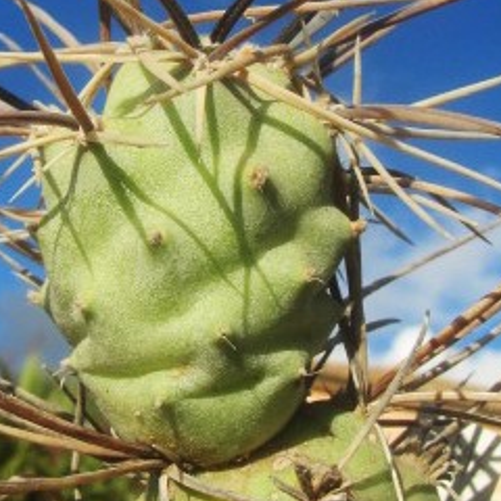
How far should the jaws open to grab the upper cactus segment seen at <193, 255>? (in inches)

Approximately 1.4 inches.

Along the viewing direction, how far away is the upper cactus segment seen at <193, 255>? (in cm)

Approximately 19.1 centimeters.

